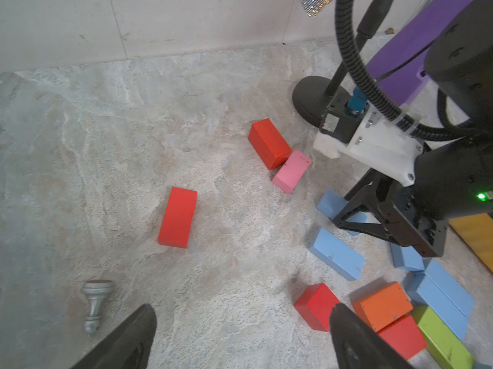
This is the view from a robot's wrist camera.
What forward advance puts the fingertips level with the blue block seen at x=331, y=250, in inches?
about 4.6 in

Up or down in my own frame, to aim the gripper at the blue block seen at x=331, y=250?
down

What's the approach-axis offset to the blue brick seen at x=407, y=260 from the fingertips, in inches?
about 4.8 in

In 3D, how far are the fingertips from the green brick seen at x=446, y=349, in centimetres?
about 25.5 cm

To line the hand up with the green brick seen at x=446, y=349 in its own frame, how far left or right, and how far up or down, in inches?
8.1 in to the right, 5.5 in down

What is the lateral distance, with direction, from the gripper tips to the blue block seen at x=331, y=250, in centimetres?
9.7 cm to the right

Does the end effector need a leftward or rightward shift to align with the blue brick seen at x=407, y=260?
right

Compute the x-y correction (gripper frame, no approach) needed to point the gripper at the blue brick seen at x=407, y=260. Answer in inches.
7.6 in to the right, 3.6 in down

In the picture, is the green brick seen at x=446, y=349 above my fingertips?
no

